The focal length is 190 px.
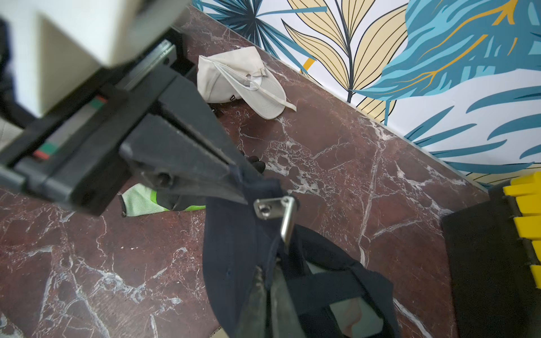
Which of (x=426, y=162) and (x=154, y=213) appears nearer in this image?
(x=154, y=213)

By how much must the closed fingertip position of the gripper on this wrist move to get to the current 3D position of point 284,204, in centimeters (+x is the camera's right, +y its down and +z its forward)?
(0.8, -3.4, -0.6)

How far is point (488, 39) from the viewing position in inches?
12.60

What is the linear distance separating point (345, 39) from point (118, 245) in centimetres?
59.7

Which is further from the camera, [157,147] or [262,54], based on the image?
[262,54]

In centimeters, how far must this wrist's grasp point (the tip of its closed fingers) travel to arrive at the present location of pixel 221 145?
6.6

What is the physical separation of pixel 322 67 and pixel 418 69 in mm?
218

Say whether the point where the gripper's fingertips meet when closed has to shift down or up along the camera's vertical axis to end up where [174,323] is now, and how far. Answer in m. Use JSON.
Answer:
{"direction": "down", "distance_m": 0.151}

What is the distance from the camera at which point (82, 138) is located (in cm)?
7.5

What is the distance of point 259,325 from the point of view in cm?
6.1

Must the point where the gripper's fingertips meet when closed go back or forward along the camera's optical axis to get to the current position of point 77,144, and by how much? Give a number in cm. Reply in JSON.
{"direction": "back", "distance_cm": 2.1}

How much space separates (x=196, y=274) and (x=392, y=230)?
35.4cm

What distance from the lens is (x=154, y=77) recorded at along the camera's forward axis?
0.094 metres

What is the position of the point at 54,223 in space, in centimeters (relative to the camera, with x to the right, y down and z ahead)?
(-33.6, 8.5, 30.1)

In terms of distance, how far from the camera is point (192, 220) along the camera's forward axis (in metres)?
0.326

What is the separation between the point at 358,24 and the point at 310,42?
4.86 inches

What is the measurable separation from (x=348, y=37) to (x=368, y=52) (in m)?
0.056

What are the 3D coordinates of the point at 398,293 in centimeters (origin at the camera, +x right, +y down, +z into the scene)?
(21.6, 19.3, 30.9)

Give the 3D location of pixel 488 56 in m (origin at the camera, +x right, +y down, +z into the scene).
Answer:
(0.389, -0.179, 0.331)

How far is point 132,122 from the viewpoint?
0.083 m

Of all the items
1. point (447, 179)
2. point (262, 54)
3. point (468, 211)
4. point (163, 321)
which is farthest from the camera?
point (262, 54)

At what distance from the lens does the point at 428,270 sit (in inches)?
13.03

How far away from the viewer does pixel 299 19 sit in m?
0.487

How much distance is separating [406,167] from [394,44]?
249 mm

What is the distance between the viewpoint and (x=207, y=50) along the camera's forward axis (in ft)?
1.789

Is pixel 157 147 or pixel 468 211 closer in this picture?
pixel 157 147

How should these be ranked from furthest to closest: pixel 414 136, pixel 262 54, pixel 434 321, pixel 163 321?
pixel 262 54 → pixel 414 136 → pixel 434 321 → pixel 163 321
